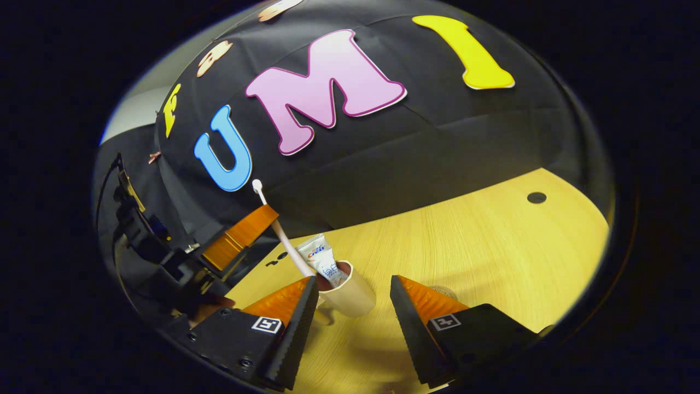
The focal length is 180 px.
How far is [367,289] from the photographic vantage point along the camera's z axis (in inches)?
10.00

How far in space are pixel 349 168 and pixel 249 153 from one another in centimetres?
32.1

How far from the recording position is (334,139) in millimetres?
405

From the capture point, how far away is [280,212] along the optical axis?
59.9 cm

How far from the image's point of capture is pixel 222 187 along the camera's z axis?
0.577 metres

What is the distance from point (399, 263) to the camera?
317mm

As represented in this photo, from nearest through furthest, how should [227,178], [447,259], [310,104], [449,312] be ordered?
[449,312] < [447,259] < [310,104] < [227,178]

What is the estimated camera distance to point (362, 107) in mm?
345

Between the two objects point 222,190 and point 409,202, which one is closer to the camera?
point 409,202

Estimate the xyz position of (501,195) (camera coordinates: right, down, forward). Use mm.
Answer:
(376, -18, 317)

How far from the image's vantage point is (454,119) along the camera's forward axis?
31.1 cm

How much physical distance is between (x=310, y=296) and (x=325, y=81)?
1.481 feet

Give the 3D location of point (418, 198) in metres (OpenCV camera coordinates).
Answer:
(0.187, -0.009, 0.458)

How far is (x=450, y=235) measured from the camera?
0.315m

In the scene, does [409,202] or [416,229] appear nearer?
[416,229]

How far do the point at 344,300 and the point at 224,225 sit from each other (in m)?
0.756

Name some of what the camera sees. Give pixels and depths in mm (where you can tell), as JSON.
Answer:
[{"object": "pale wooden desktop", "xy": [465, 246], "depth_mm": 265}, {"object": "toothbrush", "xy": [279, 230]}, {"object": "round coaster", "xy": [444, 291]}]

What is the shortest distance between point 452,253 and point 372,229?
0.828ft
